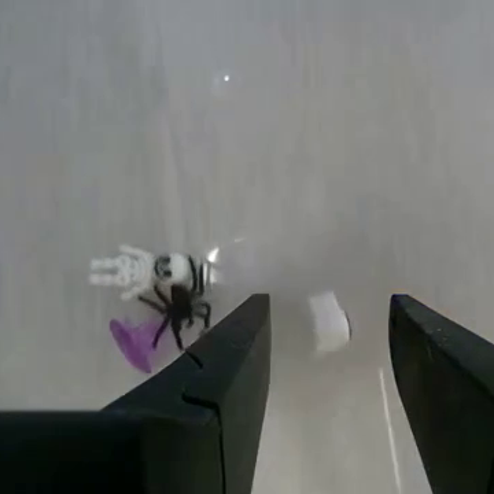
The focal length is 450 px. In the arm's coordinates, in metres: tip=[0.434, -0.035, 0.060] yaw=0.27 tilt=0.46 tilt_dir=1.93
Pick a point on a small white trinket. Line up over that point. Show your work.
Small white trinket: pixel (330, 321)
Where the gripper would land: (333, 311)
Error right in the image ≈ -0.001 m
Error up in the image ≈ -0.004 m
Image right, in the arm's axes = (cos(yaw), sin(yaw)) = (cos(0.27), sin(0.27)) = (0.964, 0.267)
Image up, in the arm's axes = (-sin(yaw), cos(yaw)) = (-0.267, 0.964)
Move = error right * image right + error up * image up = -0.001 * (0.964, 0.267) + (-0.004) * (-0.267, 0.964) = (0.000, -0.004) m
Goal = tip + move = (0.434, -0.035) + (0.000, -0.004) = (0.434, -0.039) m
Length of the move = sqrt(0.000^2 + (-0.004)^2) = 0.004 m
Lined up to begin with (within 0.02 m)? 0.004 < 0.02, so yes
